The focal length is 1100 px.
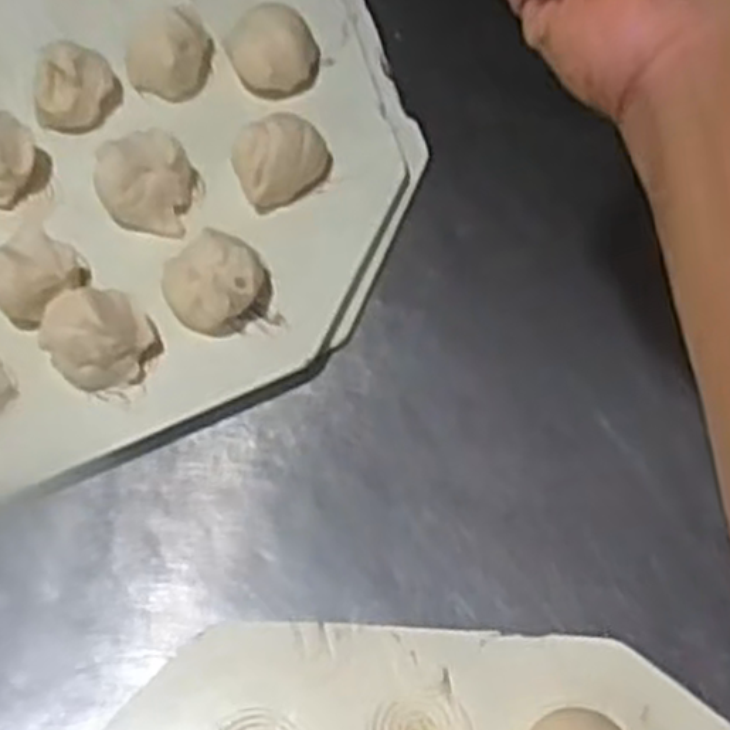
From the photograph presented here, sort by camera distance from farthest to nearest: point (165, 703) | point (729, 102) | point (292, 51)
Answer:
point (292, 51) > point (165, 703) > point (729, 102)

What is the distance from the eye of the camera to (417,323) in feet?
1.897

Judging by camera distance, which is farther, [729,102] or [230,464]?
[230,464]

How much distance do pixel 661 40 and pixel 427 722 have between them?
275mm

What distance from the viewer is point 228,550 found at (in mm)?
503

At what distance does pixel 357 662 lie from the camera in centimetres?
46.8

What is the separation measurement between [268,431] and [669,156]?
25.3 centimetres

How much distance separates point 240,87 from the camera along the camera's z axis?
2.055 feet

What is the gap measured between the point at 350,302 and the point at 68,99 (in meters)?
0.182

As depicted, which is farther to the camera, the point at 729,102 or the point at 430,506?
the point at 430,506

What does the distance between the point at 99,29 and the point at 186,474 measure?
27.4 centimetres

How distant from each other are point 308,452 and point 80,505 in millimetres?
113

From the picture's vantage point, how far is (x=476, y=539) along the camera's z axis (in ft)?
1.679

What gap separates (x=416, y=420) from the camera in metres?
0.546

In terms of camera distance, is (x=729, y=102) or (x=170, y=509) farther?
(x=170, y=509)

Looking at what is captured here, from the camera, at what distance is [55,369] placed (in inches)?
20.96

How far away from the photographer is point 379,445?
1.763ft

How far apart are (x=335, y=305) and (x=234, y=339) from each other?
0.175 ft

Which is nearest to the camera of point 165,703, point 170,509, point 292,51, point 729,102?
point 729,102

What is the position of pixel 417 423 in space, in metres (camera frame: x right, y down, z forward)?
(0.026, 0.030, 0.546)

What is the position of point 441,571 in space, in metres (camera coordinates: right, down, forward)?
(0.035, 0.096, 0.502)

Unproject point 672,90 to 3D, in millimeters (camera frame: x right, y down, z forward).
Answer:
(91, -79, 346)

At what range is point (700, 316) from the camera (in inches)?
13.50
